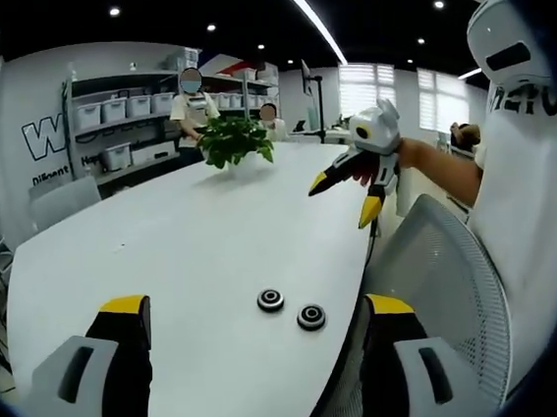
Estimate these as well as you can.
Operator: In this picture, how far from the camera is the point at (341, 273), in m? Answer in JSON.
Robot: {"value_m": 0.382}
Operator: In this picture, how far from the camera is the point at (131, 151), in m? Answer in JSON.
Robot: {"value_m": 1.945}
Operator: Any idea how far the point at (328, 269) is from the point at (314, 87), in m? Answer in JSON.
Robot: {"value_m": 5.624}
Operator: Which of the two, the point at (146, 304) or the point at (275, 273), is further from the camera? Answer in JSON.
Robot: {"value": "point at (275, 273)"}
